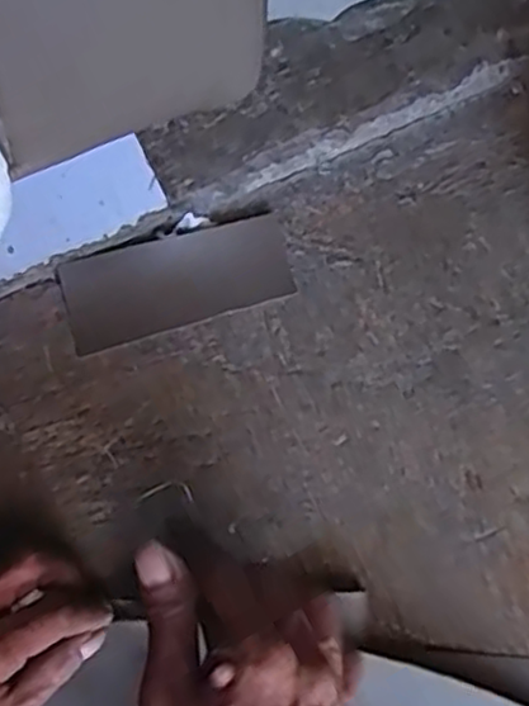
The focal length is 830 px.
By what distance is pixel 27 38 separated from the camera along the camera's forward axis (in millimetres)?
194

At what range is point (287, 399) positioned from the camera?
510 millimetres

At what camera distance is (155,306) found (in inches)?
20.13

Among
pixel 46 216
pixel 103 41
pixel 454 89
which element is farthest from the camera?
pixel 454 89

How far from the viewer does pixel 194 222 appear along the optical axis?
1.702ft

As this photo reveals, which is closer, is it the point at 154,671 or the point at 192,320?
the point at 154,671

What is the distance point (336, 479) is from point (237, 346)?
0.322 feet

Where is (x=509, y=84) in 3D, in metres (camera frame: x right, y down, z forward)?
(0.165, -0.184, 0.569)

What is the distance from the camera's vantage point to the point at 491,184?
55.4cm

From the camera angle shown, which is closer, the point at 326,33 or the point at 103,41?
the point at 103,41

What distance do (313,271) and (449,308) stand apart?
8.7 centimetres

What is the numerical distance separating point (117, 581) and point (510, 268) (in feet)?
1.011

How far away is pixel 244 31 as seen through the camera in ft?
0.715

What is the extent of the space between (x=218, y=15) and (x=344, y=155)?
0.347 metres

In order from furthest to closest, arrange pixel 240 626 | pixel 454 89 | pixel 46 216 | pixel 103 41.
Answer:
pixel 454 89 > pixel 46 216 > pixel 240 626 > pixel 103 41

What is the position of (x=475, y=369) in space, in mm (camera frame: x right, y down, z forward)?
(126, 8, 521)

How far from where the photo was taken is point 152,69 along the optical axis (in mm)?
216

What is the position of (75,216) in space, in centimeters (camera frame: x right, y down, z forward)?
(-11.8, -8.6, 50.0)

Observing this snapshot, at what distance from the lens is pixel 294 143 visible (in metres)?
0.528

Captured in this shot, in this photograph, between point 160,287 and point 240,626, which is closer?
point 240,626

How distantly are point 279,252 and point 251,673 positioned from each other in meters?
0.268

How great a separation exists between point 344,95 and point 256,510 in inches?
10.62

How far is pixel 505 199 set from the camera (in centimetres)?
55.1
